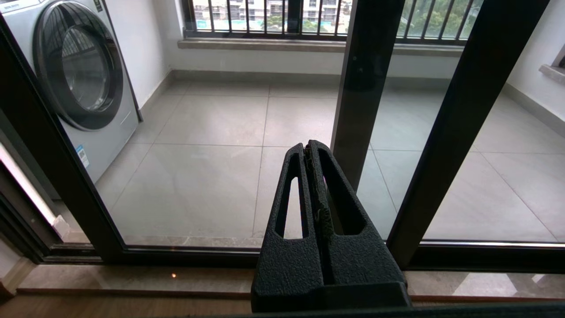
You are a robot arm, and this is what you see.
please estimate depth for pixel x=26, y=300 It's 83.8 centimeters away.
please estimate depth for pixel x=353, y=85 It's 56.4 centimeters away.
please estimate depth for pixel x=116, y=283 It's 88.3 centimeters away.
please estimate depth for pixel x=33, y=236 It's 86.8 centimeters away.
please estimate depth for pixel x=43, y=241 It's 90.1 centimeters away.
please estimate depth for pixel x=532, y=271 It's 91.4 centimeters away.
